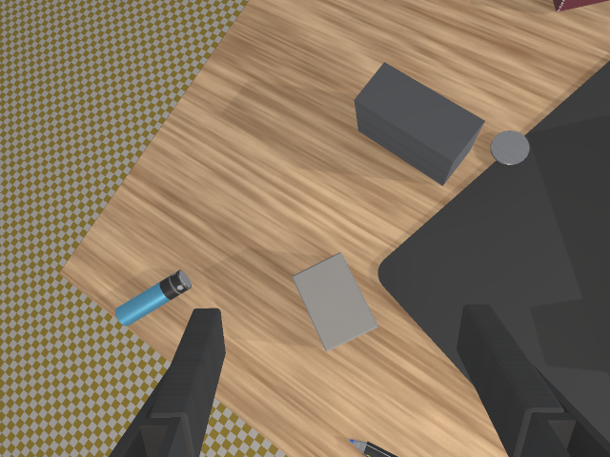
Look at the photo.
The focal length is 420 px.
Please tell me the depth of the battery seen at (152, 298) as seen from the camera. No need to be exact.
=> 27 cm.
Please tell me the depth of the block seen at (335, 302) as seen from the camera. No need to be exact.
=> 24 cm.
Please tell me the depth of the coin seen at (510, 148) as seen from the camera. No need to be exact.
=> 26 cm.
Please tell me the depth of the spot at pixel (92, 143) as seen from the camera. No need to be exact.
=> 138 cm.
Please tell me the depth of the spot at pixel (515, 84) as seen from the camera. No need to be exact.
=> 27 cm.
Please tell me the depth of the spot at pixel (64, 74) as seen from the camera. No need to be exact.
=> 146 cm.
